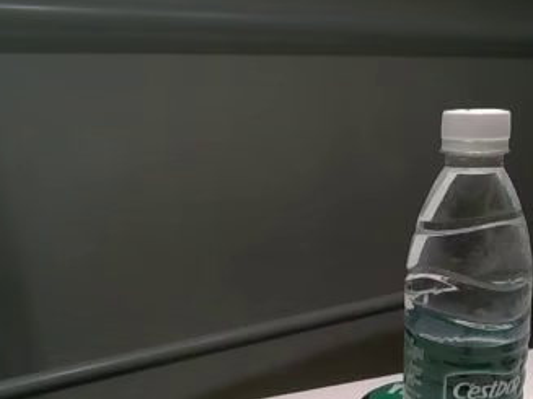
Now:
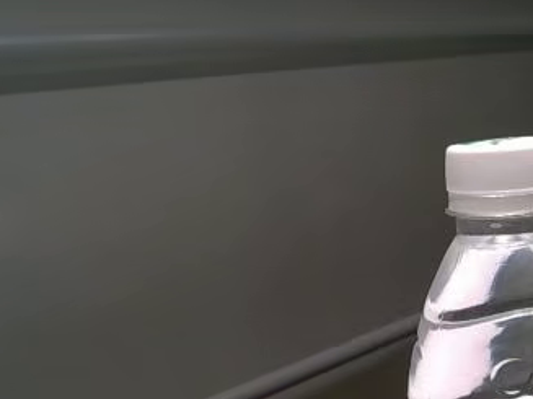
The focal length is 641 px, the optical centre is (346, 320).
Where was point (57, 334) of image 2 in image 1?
[147, 257]
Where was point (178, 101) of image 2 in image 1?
[269, 74]
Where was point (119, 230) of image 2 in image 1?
[207, 177]
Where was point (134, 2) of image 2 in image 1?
out of view
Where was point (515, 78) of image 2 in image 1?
out of view
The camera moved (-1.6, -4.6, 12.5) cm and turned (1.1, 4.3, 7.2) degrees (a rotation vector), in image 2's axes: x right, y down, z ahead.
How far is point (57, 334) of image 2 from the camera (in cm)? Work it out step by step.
Match in image 1: (147, 257)
Lens distortion: small
With the camera's turn undone = (147, 257) rotated by (-1.1, -4.3, -7.2) degrees = (88, 297)
Shift in y = 297 - 334 = -37 px
Pixels from centre = 297 - 320 = -23 px
Depth = (focal length * move down - pixels from centre * move ahead) / shift = (641 * (-4.6) - (-23) * 12.5) / (-37) = (-2948.6 - (-287.5)) / (-37) = -2661.1 / (-37) = 71.9 cm
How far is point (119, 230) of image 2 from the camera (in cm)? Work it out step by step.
Match in image 1: (207, 177)
Lens distortion: small
With the camera's turn undone = (207, 177) rotated by (-1.1, -4.3, -7.2) degrees = (140, 209)
Shift in x = 140 - 119 = 21 px
Pixels from centre = 140 - 346 = -206 px
Depth = (focal length * move right - pixels from centre * move ahead) / shift = (641 * (-1.6) - (-206) * 12.5) / 21 = (-1025.6 - (-2575)) / 21 = 1549.4 / 21 = 73.8 cm
